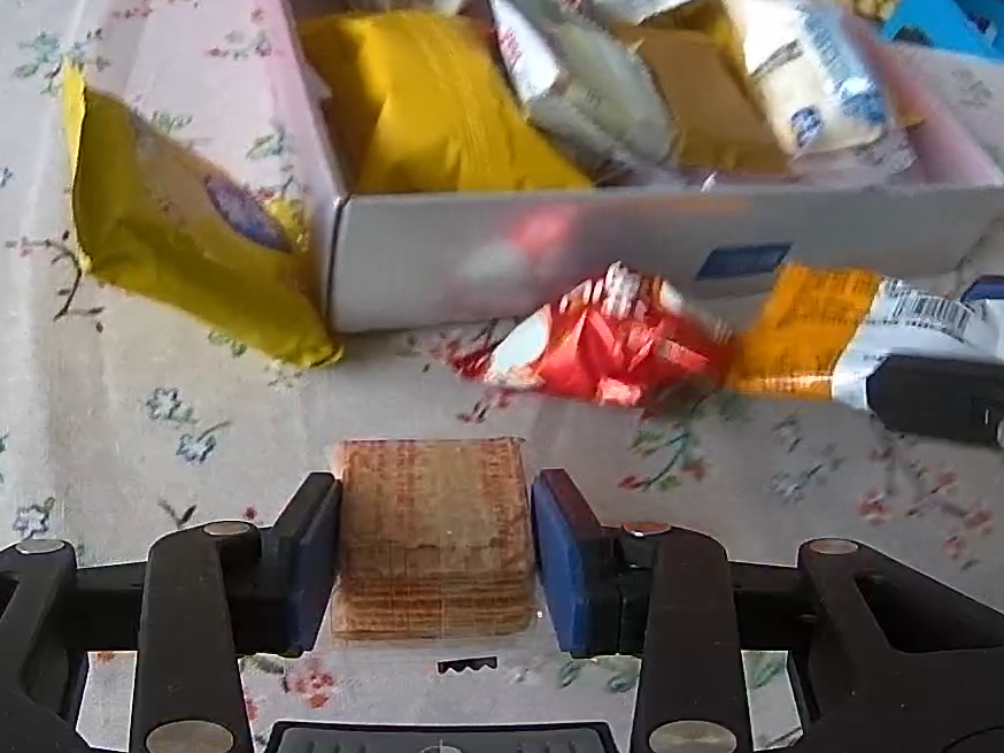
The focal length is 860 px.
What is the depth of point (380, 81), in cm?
24.1
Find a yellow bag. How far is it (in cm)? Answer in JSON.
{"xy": [177, 225], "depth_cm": 18.2}
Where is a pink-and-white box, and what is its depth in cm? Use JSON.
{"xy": [650, 237], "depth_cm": 22.8}
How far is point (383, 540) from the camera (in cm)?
13.4
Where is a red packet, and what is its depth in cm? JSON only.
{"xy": [602, 346], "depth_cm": 20.6}
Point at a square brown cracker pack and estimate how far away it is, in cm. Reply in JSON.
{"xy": [431, 502], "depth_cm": 13.9}
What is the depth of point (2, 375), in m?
0.203
